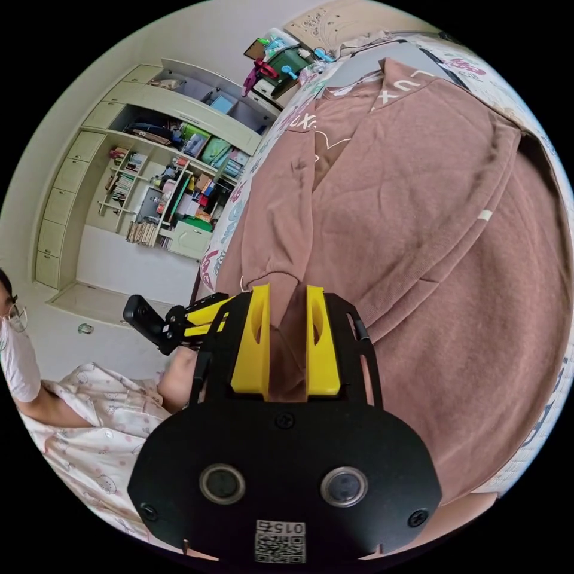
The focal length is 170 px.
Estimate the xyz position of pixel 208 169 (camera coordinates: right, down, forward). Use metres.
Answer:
(-1.145, -1.757, 1.914)

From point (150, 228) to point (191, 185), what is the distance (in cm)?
91.2

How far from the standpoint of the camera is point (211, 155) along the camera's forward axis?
1879mm

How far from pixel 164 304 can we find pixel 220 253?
288.3 centimetres

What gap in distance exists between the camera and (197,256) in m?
2.272

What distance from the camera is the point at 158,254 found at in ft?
7.670

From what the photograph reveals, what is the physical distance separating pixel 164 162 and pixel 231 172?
114.6 cm

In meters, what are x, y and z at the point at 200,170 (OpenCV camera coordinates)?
(-1.261, -1.754, 1.888)

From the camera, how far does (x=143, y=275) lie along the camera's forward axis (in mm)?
2304

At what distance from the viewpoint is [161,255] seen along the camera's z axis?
2376 millimetres

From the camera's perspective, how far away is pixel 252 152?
82.72 inches

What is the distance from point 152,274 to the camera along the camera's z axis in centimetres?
239.7

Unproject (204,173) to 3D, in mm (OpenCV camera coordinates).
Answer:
(-1227, -1748, 1969)

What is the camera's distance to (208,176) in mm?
2035

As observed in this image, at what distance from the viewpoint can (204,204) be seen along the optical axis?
92.20 inches
